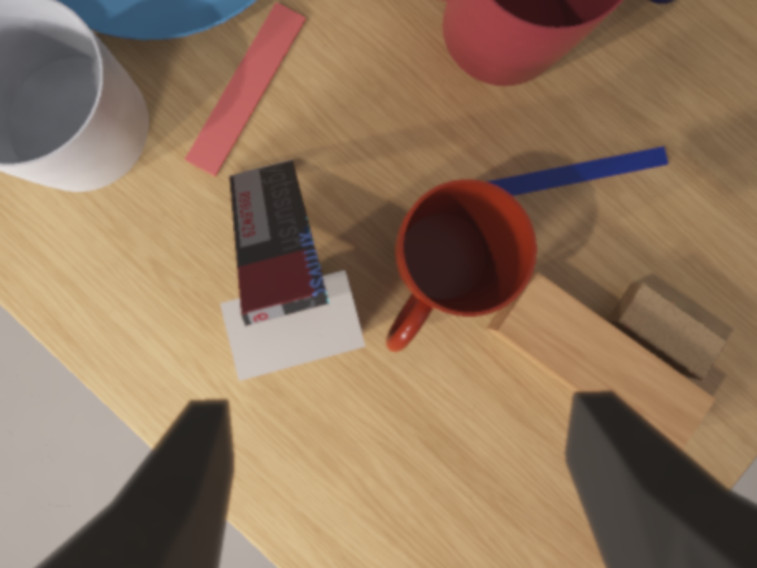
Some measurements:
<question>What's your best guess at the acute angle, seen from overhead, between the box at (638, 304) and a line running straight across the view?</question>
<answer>35°</answer>
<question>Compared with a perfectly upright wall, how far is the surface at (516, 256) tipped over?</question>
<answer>3°</answer>
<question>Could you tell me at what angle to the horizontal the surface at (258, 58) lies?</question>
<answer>0°</answer>
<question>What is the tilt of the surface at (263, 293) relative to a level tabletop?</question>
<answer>49°</answer>
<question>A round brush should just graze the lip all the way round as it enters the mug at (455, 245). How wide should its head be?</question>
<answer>68 mm</answer>
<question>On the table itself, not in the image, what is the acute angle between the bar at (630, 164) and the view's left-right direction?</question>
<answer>12°</answer>
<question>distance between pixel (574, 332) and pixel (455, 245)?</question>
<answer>89 mm</answer>
